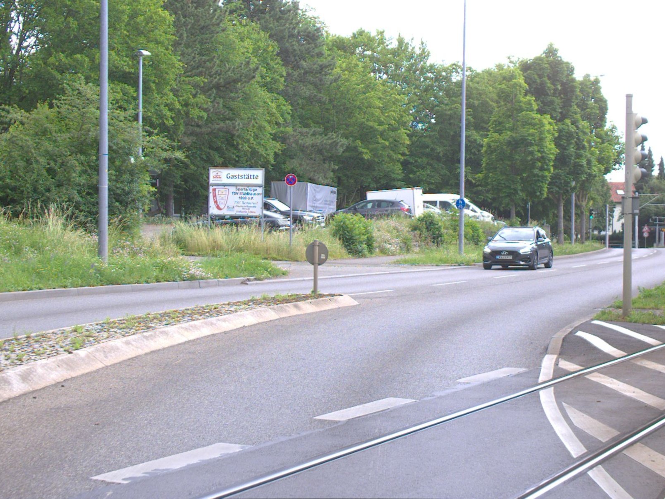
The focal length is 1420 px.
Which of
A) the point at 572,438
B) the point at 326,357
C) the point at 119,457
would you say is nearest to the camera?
the point at 119,457

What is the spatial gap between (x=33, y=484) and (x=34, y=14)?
2273 inches

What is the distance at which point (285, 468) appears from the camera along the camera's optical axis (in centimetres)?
870

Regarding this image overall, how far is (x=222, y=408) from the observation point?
11300mm

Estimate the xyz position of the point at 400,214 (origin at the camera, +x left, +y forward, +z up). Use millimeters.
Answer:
(-3325, 69211, 1677)

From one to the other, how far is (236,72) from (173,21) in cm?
945

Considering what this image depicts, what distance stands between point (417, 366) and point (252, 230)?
119 feet

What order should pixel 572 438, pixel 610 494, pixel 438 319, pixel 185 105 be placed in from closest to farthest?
pixel 610 494
pixel 572 438
pixel 438 319
pixel 185 105

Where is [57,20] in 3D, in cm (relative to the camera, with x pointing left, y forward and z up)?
(1198, 6198, 992)

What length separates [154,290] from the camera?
89.5 ft

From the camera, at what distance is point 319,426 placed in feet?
34.3

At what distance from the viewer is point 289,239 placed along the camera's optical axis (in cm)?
5013

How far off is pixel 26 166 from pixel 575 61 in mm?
43660

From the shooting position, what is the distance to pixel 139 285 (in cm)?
2671

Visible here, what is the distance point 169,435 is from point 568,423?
321 cm

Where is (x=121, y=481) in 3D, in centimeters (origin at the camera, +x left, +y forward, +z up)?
(120, 807, -130)

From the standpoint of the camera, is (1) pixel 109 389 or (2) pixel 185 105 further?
(2) pixel 185 105

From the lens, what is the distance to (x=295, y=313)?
21053mm

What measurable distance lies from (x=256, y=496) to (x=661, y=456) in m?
3.14

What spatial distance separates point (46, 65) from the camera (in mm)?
61456

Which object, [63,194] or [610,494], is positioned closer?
[610,494]

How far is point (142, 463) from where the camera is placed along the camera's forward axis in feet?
28.4

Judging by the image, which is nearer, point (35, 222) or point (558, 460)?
point (558, 460)
